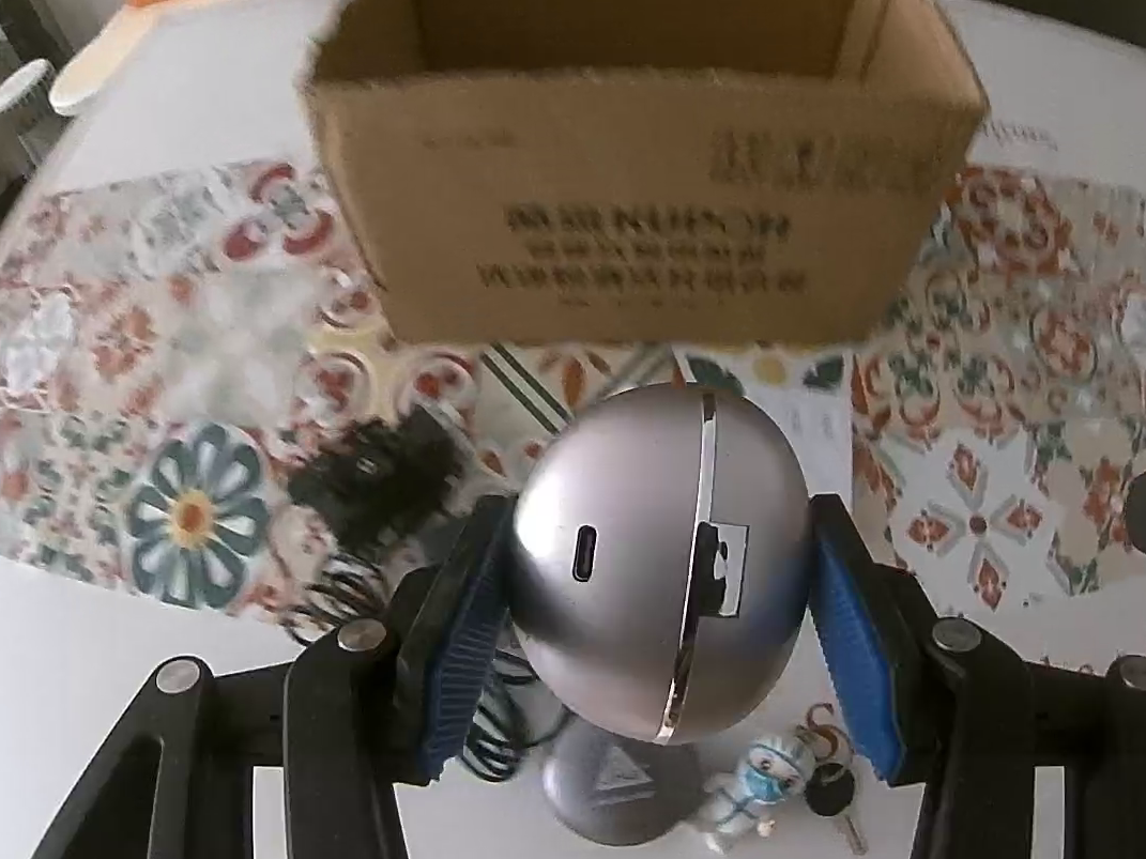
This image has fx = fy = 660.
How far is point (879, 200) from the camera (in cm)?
22.4
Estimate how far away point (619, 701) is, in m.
0.095
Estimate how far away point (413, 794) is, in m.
0.195
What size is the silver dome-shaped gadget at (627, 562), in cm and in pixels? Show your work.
True span ≈ 4.9 cm
Endpoints: (513, 559), (811, 569)
Apparent span = √((811 − 513)² + (569 − 559)²) = 298 px
